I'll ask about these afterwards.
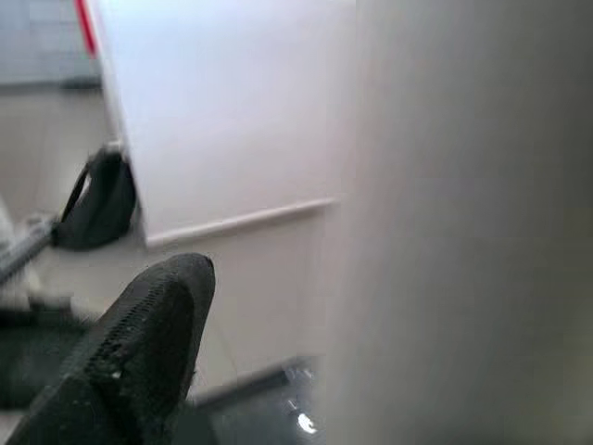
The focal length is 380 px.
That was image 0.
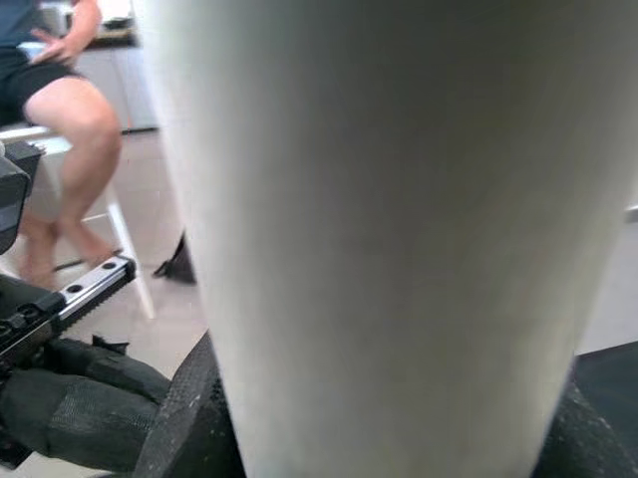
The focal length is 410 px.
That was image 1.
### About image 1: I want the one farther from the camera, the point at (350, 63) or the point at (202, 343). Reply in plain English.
That's the point at (202, 343).

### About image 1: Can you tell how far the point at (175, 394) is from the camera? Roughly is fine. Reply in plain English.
I'd estimate 7 cm.

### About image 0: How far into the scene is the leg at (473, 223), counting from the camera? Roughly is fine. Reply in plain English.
The camera is 4 cm from the leg at (473, 223).

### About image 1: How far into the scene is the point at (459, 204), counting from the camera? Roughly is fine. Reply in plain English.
It's about 4 cm away.

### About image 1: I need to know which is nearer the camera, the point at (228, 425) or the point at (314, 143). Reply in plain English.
Pretty sure it's the point at (314, 143).

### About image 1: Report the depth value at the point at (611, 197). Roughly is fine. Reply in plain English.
The depth is 5 cm.

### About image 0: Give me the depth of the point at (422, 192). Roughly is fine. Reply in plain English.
Depth: 5 cm.

